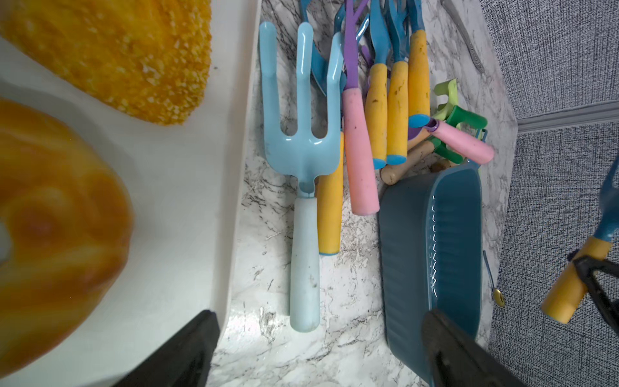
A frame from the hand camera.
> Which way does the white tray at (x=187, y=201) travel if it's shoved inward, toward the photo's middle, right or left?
Right.
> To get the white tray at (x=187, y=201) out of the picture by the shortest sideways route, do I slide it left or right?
Left.
